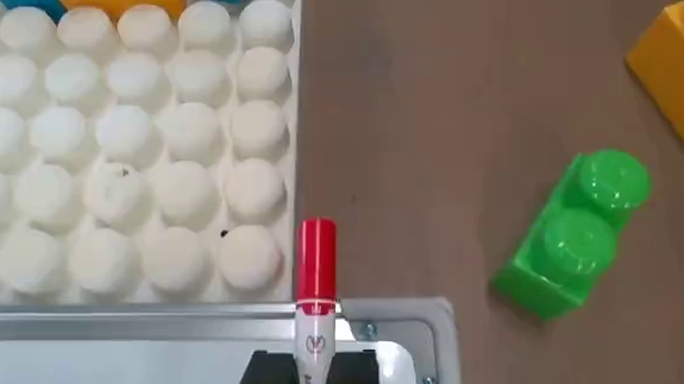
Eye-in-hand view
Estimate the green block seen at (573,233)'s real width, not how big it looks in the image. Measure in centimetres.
About 3.5 centimetres.
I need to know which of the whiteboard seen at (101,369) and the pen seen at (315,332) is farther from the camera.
The whiteboard.
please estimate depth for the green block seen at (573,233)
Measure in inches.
About 6.6 inches.
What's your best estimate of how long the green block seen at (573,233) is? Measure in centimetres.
About 7.8 centimetres.
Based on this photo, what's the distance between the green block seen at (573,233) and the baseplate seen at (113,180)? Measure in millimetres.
About 190 millimetres.
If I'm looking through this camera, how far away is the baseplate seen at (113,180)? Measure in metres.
About 0.201 metres.
